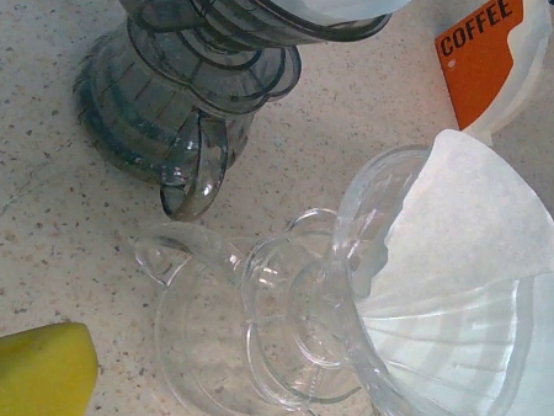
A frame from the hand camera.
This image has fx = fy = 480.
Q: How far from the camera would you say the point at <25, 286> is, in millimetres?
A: 255 millimetres
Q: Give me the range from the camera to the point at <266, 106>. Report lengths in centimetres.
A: 36.9 centimetres
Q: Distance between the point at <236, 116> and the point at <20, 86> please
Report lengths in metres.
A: 0.137 metres
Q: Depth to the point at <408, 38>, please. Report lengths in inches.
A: 19.5 inches
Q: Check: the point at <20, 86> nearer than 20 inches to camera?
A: Yes
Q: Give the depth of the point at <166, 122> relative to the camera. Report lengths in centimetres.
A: 25.5 centimetres
